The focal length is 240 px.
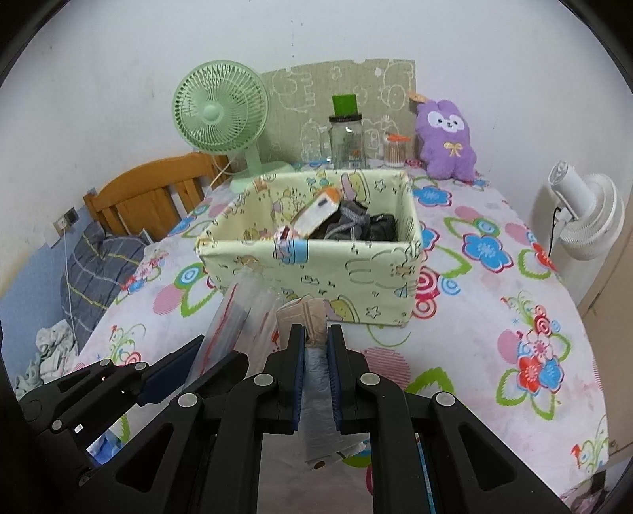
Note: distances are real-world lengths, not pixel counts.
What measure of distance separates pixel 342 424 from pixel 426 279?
0.23 m

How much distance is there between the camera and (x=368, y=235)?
247 mm

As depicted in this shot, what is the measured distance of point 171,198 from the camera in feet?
2.59

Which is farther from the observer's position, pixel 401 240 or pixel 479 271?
pixel 479 271

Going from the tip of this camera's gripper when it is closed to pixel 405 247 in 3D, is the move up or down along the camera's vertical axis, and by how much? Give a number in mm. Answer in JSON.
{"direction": "up", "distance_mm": 53}

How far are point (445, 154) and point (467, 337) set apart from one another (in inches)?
16.14

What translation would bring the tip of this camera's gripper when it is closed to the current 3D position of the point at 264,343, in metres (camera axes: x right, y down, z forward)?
(-0.033, 0.009, 0.017)

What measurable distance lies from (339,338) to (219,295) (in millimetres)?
230

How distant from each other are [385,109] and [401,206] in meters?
0.45

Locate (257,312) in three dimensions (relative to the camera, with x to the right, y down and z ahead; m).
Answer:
(-0.036, 0.026, 0.150)

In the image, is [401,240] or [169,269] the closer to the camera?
[401,240]

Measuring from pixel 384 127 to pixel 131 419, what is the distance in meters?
0.75

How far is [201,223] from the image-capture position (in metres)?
0.46

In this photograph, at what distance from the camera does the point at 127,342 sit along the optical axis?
251 millimetres

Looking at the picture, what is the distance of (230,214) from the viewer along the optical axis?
252 millimetres

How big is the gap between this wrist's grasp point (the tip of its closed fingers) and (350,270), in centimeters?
7.0

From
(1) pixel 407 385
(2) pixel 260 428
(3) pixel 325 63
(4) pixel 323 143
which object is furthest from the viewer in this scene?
(4) pixel 323 143

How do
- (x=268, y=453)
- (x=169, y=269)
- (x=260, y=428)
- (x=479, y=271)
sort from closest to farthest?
(x=260, y=428) < (x=268, y=453) < (x=479, y=271) < (x=169, y=269)

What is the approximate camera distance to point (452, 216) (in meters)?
0.35

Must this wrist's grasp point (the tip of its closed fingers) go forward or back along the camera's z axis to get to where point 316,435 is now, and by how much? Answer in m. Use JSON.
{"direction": "back", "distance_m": 0.037}

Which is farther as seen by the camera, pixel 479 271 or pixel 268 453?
pixel 479 271

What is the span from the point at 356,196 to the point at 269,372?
25.0cm

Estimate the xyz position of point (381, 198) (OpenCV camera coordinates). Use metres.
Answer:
(0.082, -0.089, 0.284)

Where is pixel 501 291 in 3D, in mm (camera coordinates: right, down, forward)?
(219, 25, 224)

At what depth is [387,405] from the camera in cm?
6.5

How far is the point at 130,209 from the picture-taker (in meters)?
0.84

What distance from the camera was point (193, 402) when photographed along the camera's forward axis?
2.52 inches
